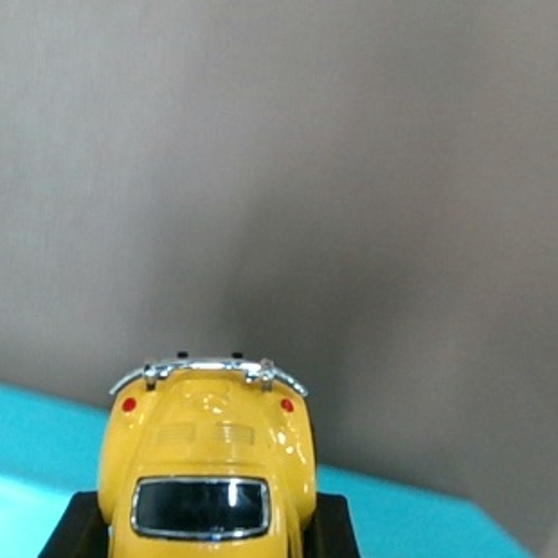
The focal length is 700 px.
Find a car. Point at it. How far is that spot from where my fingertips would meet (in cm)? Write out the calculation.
Where the fingertips would meet: pixel (208, 532), depth ≈ 16.4 cm
Car: pixel (209, 531), depth ≈ 12.6 cm
Ahead = object depth - fingertip depth = 12.6 - 16.4 = -3.8 cm
Right of the fingertips ≈ 0.3 cm
Down from the fingertips ≈ -1.5 cm
Total distance = √(ahead² + right² + down²) = √((-3.8)² + 0.3² + (-1.5)²) = 4.1 cm
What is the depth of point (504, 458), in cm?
35.3
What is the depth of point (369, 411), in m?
0.339
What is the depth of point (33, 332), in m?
0.312
